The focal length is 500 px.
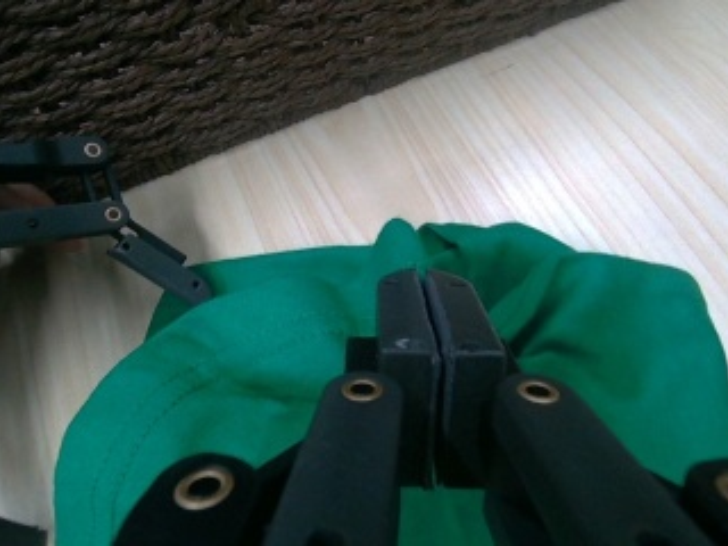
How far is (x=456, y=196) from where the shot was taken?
21.6cm

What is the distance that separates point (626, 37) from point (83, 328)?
0.950 feet

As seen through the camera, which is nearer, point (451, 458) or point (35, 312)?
point (451, 458)

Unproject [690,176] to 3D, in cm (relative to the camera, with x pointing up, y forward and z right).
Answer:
(4.2, 20.9, 14.0)

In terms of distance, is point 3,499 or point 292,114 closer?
point 3,499

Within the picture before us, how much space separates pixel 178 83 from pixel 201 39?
0.021m

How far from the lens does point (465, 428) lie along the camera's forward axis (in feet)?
0.254

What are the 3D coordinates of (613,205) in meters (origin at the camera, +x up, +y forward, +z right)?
(0.028, 0.207, 0.105)

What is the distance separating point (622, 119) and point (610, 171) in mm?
31

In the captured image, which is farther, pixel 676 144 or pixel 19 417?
pixel 676 144

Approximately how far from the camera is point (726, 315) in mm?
183

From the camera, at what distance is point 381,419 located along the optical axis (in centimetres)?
6.4

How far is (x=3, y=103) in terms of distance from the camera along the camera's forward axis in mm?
179

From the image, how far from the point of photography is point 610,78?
0.774 ft

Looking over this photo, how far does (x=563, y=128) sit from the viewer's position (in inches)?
8.90

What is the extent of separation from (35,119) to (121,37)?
0.048 meters

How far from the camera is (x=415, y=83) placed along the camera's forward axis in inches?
9.67
